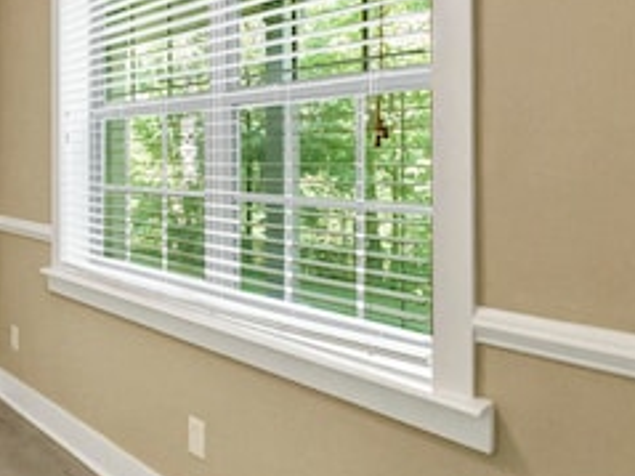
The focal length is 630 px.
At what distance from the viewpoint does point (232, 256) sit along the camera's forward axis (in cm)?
204

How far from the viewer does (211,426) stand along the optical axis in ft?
6.99

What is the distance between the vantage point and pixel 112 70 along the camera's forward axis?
2418mm

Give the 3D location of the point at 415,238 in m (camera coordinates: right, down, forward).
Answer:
(0.22, -0.02, 1.62)

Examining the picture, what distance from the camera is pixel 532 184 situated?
1.40m

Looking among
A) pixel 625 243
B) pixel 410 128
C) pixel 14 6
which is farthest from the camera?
pixel 14 6

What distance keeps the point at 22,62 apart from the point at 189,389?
187 centimetres

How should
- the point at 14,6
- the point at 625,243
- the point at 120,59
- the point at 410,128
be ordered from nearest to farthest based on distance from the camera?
the point at 625,243
the point at 410,128
the point at 120,59
the point at 14,6

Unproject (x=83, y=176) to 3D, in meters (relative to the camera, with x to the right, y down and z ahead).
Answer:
(-1.05, -0.28, 2.64)

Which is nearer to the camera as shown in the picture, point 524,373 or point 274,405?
point 524,373

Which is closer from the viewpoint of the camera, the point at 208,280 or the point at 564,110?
the point at 564,110

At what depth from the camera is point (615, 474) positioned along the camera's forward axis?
139cm

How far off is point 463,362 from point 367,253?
345 millimetres

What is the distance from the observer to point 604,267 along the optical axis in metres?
1.35

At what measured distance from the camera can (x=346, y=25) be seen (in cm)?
167

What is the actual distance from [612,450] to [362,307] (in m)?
0.60

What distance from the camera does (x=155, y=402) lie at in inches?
91.3

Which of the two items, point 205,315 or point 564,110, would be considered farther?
point 205,315

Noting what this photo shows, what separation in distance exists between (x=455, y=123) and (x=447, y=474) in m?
0.79

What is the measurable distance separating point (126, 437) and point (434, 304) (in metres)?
1.50

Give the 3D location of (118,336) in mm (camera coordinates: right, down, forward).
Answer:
(-807, 379, 2460)

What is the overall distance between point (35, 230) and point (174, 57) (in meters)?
1.29

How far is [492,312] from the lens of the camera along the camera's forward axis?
1.48 m
